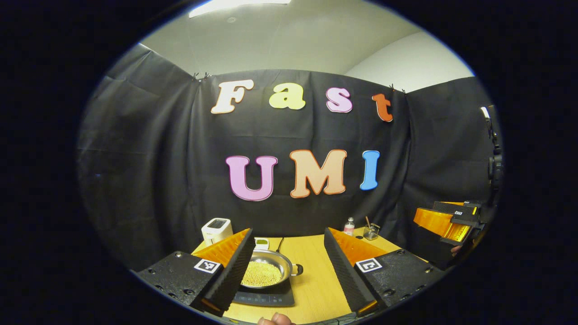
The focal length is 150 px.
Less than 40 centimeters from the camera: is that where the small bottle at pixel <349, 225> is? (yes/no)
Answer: no
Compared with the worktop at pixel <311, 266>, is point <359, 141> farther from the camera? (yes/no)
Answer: yes
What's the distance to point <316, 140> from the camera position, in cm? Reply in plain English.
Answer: The distance from the camera to point <316, 140> is 82.2 centimeters.
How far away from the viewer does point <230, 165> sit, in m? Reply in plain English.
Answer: Along the camera's viewing axis, point <230, 165> is 0.793 meters out.
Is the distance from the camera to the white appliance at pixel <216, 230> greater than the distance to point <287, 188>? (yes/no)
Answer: no
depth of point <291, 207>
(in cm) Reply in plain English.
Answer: The camera sees point <291, 207> at a depth of 82.5 centimeters.
